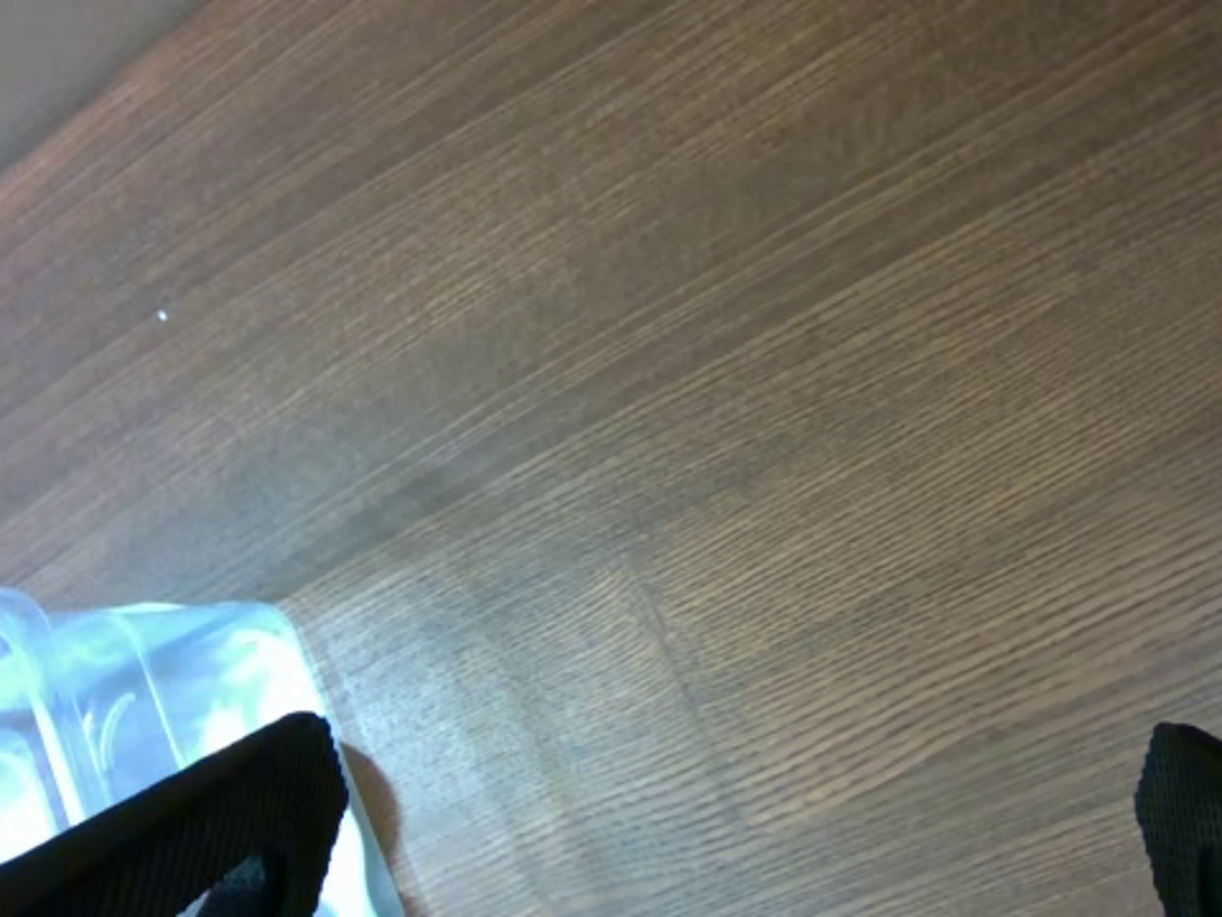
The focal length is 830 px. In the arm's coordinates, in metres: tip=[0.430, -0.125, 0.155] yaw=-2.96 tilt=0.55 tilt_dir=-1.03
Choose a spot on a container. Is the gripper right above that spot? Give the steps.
Container: at (87, 699)
Spot straight below the gripper: (854, 611)
Error right in the image ≈ -0.300 m
Error up in the image ≈ -0.044 m
Image right, in the arm's axes = (cos(yaw), sin(yaw)) = (cos(-2.96), sin(-2.96)) = (-0.984, -0.181)
Image up, in the arm's axes = (-sin(yaw), cos(yaw)) = (0.181, -0.984)
Move = error right * image right + error up * image up = -0.300 * (-0.984, -0.181) + (-0.044) * (0.181, -0.984) = (0.287, 0.098) m
Target = tip + move = (0.430, -0.125) + (0.287, 0.098) = (0.717, -0.027) m
Length of the move = sqrt(0.287^2 + 0.098^2) = 0.303 m
Lined up (within 0.02 m)? 0.303 >= 0.02, so no
